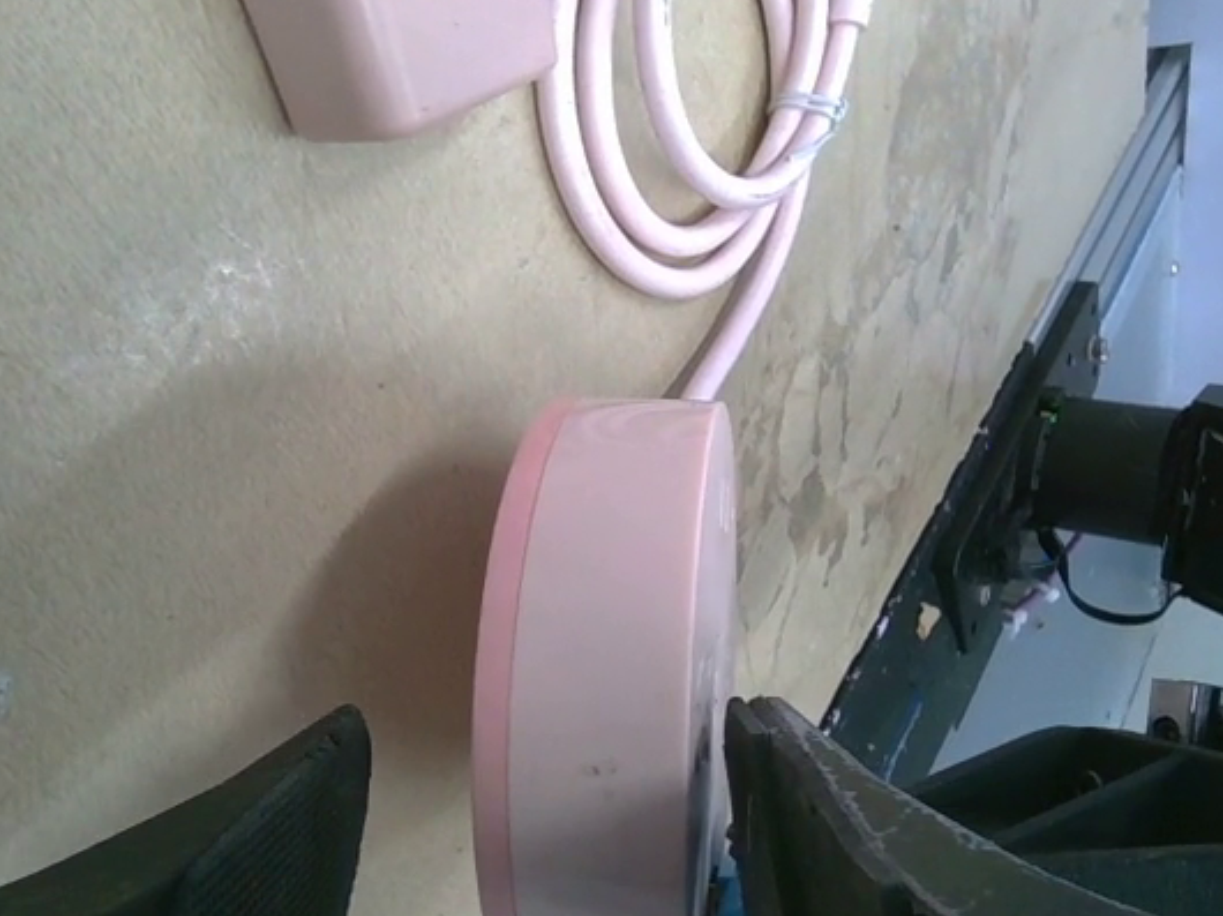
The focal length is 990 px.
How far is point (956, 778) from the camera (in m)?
0.174
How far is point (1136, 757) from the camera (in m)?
0.171
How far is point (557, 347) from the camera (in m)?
0.206
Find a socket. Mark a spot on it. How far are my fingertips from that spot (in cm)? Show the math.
Where the fingertips would meet: pixel (561, 714), depth ≈ 14.8 cm
Socket: pixel (393, 58), depth ≈ 13.1 cm
Ahead = object depth - fingertip depth = 13.1 - 14.8 = -1.7 cm
Right of the fingertips ≈ -2.2 cm
Down from the fingertips ≈ -9.0 cm
Distance = √(ahead² + right² + down²) = √((-1.7)² + (-2.2)² + (-9.0)²) = 9.4 cm
